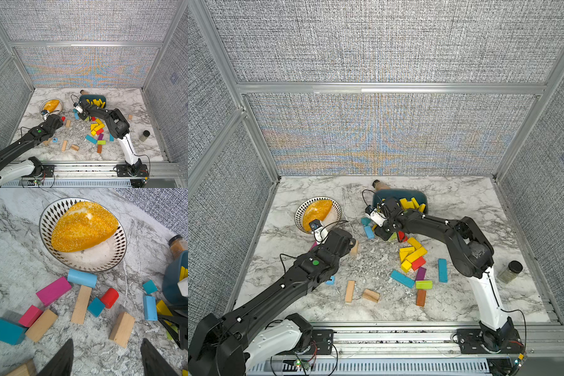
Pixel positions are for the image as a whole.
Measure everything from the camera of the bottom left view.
1. What is the depth gap between the gripper fingertips and the yellow bar at (162, 308), along the approach direction only?
15.4 centimetres
2. Is the pale wood block at (122, 329) at a distance of less than 5 centimetres from the tips of the gripper fingers?
No
3. Calculate the gripper-frame translation, excluding approach, that aligns the gripper with the patterned bowl at (115, 259).
2.3 centimetres right, then 2.0 centimetres up
4. What lateral offset do the fingertips have to make up to be aligned with the yellow bar at (162, 308)?
14.7 centimetres right
5. What's the camera depth reading for the patterned bowl at (115, 259)?
25.9 centimetres
